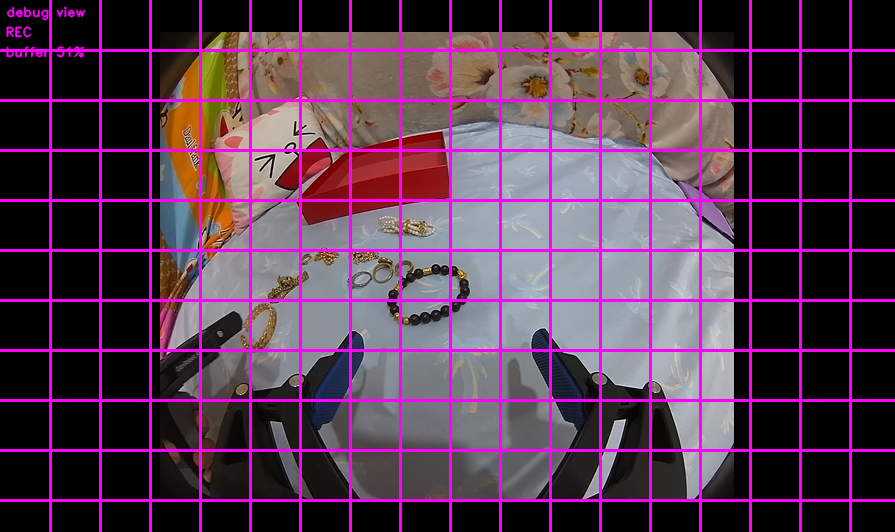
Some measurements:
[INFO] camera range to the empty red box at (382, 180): 27 cm.
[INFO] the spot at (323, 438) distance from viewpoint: 10 cm.
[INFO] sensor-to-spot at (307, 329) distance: 17 cm.
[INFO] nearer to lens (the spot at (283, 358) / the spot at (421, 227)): The spot at (283, 358).
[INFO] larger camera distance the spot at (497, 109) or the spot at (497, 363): The spot at (497, 109).
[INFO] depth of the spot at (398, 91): 42 cm.
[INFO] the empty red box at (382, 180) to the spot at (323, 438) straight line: 29 cm.
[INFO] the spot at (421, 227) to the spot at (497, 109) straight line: 45 cm.
